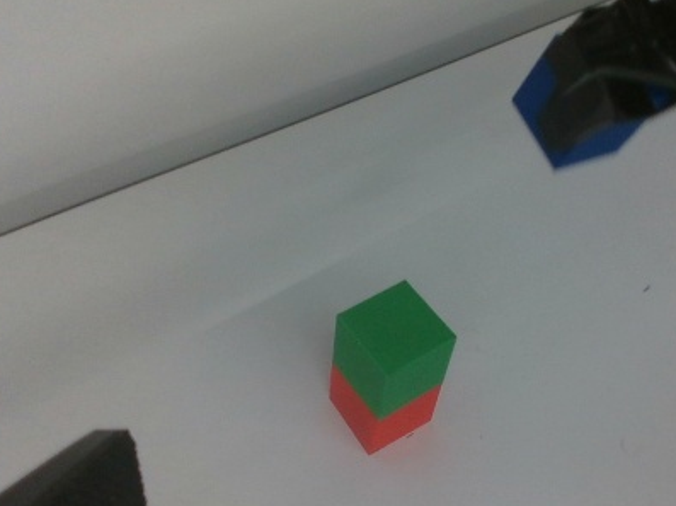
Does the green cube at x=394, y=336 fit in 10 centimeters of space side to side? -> yes
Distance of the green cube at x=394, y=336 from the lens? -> 16.8 inches.
